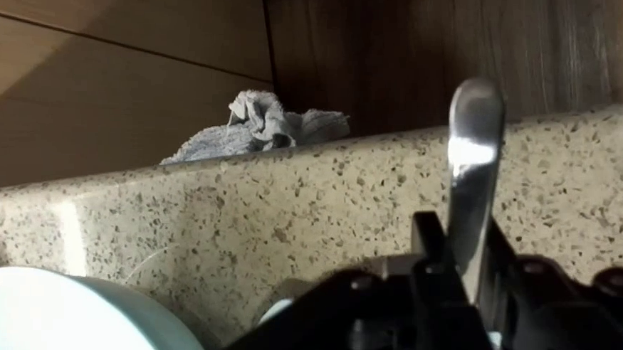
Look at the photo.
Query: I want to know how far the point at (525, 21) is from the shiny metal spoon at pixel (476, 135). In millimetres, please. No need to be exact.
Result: Somewhere around 1033mm.
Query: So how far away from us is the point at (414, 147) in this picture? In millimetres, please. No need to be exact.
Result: Roughly 260mm.
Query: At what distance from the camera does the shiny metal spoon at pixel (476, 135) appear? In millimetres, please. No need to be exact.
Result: The shiny metal spoon at pixel (476, 135) sits about 125mm away.
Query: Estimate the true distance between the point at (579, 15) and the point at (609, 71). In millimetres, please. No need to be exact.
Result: My estimate is 126mm.
